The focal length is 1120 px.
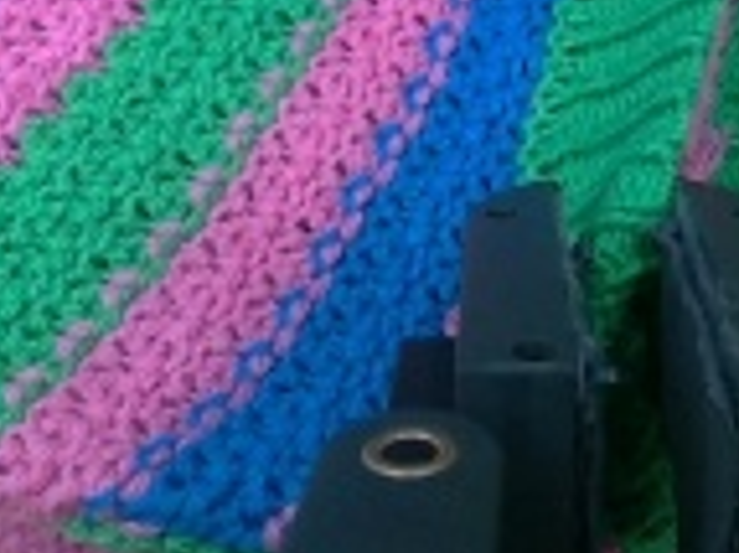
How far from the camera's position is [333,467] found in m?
0.07

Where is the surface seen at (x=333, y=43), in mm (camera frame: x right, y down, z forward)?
(-3, -23, 114)

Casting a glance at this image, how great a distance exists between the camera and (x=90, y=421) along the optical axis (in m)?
0.10

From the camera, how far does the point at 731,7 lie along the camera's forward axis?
11.4cm

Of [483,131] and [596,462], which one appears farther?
[483,131]

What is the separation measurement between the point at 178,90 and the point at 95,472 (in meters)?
0.04

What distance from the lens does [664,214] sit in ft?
0.32

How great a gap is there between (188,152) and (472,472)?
5.0 centimetres

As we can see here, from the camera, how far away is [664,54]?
0.10 m

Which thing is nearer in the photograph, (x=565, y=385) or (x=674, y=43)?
(x=565, y=385)

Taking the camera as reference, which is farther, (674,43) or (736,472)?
(674,43)

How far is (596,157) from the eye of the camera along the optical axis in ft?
0.34

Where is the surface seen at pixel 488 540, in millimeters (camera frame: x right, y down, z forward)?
(7, 15, 65)

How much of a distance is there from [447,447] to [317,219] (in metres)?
0.04

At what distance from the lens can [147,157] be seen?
0.11 meters

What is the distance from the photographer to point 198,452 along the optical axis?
99mm

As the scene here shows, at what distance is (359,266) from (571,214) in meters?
0.02

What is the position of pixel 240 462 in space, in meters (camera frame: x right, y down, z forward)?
(-0.011, 0.016, 0.099)

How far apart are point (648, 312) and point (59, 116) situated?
57mm

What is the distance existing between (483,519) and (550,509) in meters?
0.01

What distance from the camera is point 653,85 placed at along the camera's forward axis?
10.4 cm
